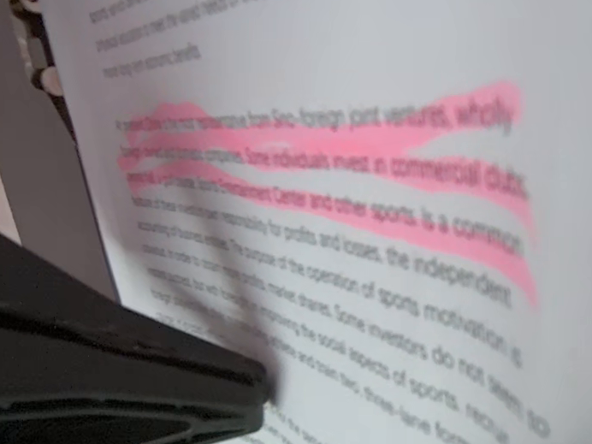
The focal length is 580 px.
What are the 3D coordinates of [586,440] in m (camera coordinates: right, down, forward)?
(0.033, 0.023, 0.058)

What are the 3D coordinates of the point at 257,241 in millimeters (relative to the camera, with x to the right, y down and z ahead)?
(-6, 4, 120)

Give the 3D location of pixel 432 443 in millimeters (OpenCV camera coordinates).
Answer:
(21, 32, 85)

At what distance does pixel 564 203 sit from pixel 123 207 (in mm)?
157

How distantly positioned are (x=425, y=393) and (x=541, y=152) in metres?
0.042

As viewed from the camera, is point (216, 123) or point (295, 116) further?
point (216, 123)

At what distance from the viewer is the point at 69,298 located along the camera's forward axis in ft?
0.423

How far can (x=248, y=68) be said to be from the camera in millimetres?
105

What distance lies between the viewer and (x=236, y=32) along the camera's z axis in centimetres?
10.5

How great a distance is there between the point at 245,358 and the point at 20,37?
0.126m

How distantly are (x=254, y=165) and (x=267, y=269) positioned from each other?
2.0cm

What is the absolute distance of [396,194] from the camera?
0.078m

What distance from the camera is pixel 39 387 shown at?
11.7 centimetres

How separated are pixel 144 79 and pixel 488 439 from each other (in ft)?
0.372

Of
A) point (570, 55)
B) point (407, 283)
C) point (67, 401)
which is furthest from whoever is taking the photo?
point (67, 401)

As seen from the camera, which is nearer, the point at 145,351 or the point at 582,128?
the point at 582,128

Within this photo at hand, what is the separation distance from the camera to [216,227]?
13.7 cm

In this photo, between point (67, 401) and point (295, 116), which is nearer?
point (295, 116)

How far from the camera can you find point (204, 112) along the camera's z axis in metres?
0.125

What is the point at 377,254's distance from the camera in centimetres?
8.5

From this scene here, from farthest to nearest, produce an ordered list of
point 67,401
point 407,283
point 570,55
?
point 67,401 → point 407,283 → point 570,55

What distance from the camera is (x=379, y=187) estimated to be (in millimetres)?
81

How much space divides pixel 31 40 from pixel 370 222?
0.523ft
